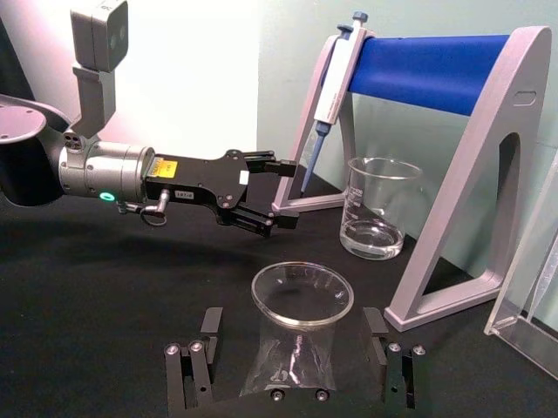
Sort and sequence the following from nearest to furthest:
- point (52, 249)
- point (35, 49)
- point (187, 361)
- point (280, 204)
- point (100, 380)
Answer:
point (187, 361)
point (100, 380)
point (52, 249)
point (280, 204)
point (35, 49)

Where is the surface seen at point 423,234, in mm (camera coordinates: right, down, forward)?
(137, 24, 319)

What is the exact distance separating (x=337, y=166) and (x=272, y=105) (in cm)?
35.4

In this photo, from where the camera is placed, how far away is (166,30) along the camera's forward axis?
35.04 inches

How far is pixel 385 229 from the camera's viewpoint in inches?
17.50

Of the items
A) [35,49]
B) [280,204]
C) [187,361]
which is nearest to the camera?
[187,361]

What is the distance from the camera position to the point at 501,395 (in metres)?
0.27

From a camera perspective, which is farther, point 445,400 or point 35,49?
point 35,49

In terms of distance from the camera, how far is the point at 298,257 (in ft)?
1.47

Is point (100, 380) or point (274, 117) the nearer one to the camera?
point (100, 380)

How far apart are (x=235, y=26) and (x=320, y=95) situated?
0.62 m

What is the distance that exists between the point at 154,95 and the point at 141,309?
2.523 ft

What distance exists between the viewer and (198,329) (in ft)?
1.06

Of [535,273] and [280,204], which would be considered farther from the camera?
[280,204]

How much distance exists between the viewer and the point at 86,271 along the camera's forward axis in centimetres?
39.4

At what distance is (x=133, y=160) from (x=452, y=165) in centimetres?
28.7

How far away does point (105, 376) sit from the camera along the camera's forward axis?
27.1 cm

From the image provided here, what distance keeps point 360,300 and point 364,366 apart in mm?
87

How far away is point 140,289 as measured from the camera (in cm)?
37.0

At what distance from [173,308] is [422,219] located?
365mm

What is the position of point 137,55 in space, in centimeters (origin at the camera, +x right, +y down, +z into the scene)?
(-36.7, -40.6, 89.7)

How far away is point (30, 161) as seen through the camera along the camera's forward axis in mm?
301

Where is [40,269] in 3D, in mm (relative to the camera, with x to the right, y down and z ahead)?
(-273, 70, 394)
